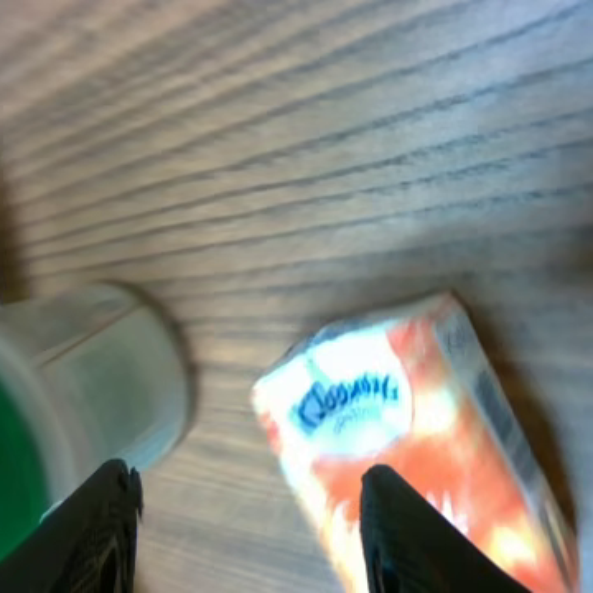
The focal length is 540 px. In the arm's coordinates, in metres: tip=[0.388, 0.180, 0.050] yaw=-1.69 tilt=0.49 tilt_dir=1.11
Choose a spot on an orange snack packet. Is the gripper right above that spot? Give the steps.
Orange snack packet: pixel (378, 394)
Spot straight below the gripper: (329, 409)
Offset right in the image ≈ 0.011 m
Offset up in the image ≈ 0.006 m
Image right, in the arm's axes = (cos(yaw), sin(yaw)) = (cos(-1.69), sin(-1.69)) = (-0.119, -0.993)
Image up, in the arm's axes = (-sin(yaw), cos(yaw)) = (0.993, -0.119)
Move = offset right × image right + offset up × image up = 0.011 × (-0.119, -0.993) + 0.006 × (0.993, -0.119) = (0.005, -0.012) m
Target = tip + move = (0.388, 0.180) + (0.005, -0.012) = (0.393, 0.168) m
Distance to move = √(0.005² + (-0.012)²) = 0.013 m
Lined up (within 0.02 m)? 0.013 < 0.02, so yes
